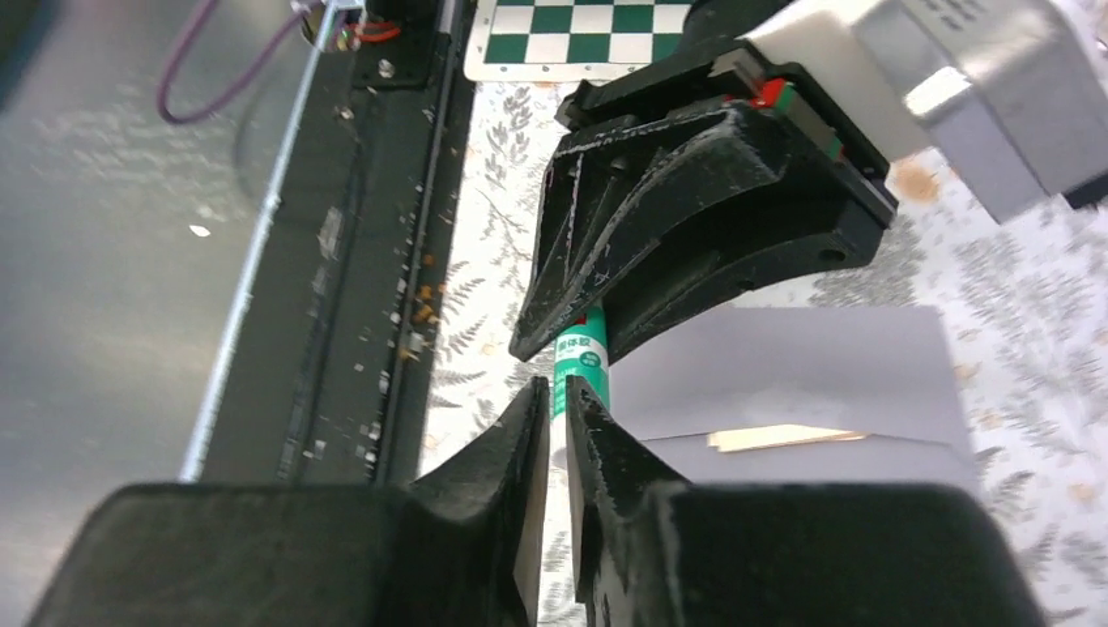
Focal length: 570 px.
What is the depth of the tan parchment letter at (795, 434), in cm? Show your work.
Actual size ≈ 8.6 cm
Endpoints: (707, 443), (845, 429)
Size in the image = √((845 − 707)² + (443 − 429)²) = 139 px
Distance from the camera = focal length × actual size ÷ size in the image = 570 × 8.6 ÷ 139 = 35.3 cm
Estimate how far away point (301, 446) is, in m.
0.376
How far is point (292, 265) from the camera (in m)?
0.431
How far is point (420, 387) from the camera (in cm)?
39.1
